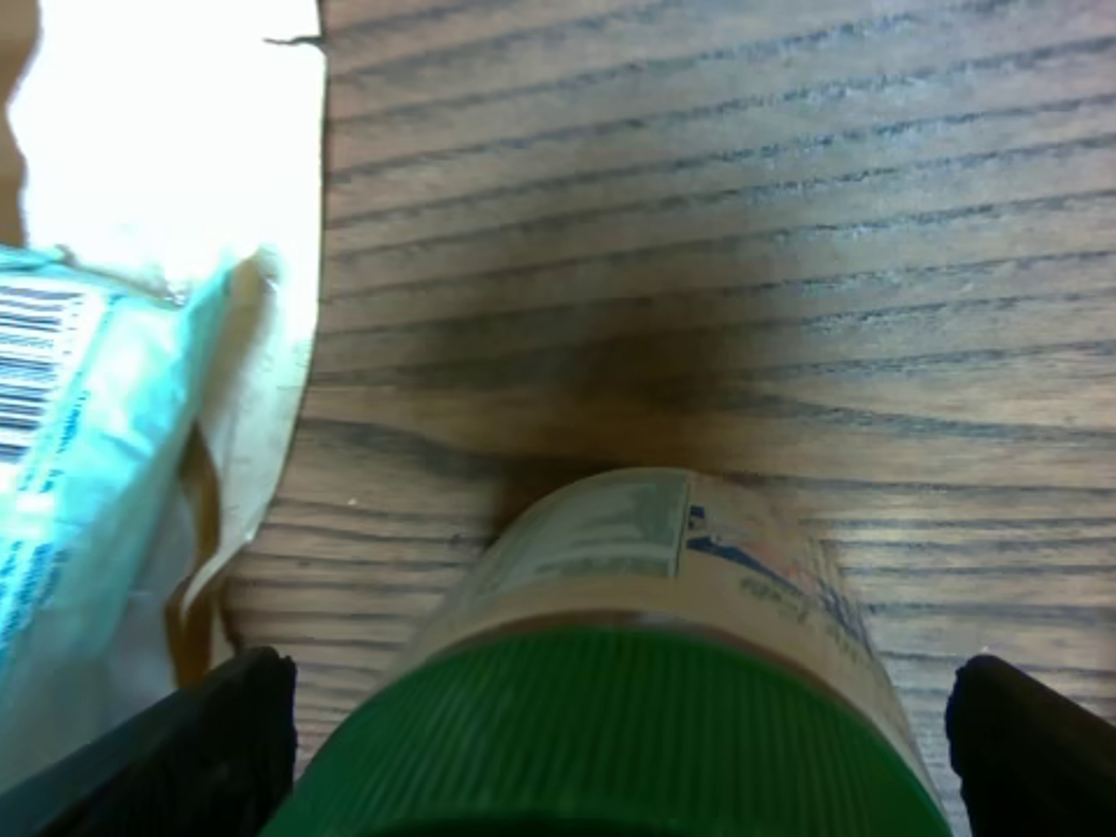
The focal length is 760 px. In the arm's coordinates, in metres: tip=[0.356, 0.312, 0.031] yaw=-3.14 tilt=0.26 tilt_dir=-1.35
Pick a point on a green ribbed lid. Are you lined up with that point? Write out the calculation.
Green ribbed lid: at (605, 731)
Spot straight below the gripper: (654, 580)
Error right in the image ≈ 0.000 m
Error up in the image ≈ 0.020 m, after correcting for the viewing angle (in raw pixels, the point is below the landing spot)
Image right, in the arm's axes = (cos(yaw), sin(yaw)) = (cos(-3.14), sin(-3.14)) = (-1.000, -0.002)
Image up, in the arm's axes = (-sin(yaw), cos(yaw)) = (0.002, -1.000)
Move = error right * image right + error up * image up = 0.000 * (-1.000, -0.002) + 0.020 * (0.002, -1.000) = (0.000, -0.020) m
New position = tip + move = (0.356, 0.312) + (0.000, -0.020) = (0.356, 0.292) m
Distance to move = sqrt(0.000^2 + (-0.020)^2) = 0.02000 m
Lined up (within 0.02 m)? 0.02000 >= 0.02, so no
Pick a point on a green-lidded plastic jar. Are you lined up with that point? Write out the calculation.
Green-lidded plastic jar: at (640, 689)
Spot straight below the gripper: (654, 580)
Error right in the image ≈ 0.002 m
Error up in the image ≈ 0.020 m, after correcting for the viewing angle (in raw pixels, the point is below the landing spot)
Image right, in the arm's axes = (cos(yaw), sin(yaw)) = (cos(-3.14), sin(-3.14)) = (-1.000, -0.002)
Image up, in the arm's axes = (-sin(yaw), cos(yaw)) = (0.002, -1.000)
Move = error right * image right + error up * image up = 0.002 * (-1.000, -0.002) + 0.020 * (0.002, -1.000) = (-0.002, -0.020) m
New position = tip + move = (0.356, 0.312) + (-0.002, -0.020) = (0.354, 0.292) m
Distance to move = sqrt((-0.002)^2 + (-0.020)^2) = 0.02010 m
Lined up (within 0.02 m)? 0.02010 >= 0.02, so no
